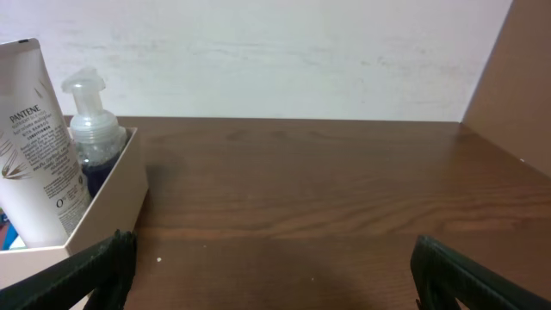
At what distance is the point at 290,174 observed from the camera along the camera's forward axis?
0.442m

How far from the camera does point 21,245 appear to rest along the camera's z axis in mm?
265

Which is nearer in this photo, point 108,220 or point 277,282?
point 108,220

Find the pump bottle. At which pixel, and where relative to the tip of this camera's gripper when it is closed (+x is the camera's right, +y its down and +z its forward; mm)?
(93, 129), offset (-173, -58, 173)

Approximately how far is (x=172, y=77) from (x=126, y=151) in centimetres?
30.5

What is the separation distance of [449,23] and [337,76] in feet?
0.808

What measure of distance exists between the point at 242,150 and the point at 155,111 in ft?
0.773

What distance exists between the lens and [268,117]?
2.068 feet

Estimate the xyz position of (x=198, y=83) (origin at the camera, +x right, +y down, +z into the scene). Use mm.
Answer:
(-153, -144, 576)

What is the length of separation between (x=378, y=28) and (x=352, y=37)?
0.053 m

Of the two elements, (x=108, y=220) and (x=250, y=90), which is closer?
(x=108, y=220)

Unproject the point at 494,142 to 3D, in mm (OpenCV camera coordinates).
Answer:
(471, -23, 587)

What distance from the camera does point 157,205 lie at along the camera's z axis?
0.362m

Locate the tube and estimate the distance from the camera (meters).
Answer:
(34, 139), 0.182 meters

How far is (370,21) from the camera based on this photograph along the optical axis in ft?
1.792

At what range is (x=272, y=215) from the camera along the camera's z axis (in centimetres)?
35.8

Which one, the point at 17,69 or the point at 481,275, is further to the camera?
the point at 17,69

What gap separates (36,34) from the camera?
501mm

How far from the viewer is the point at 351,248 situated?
31.9 centimetres
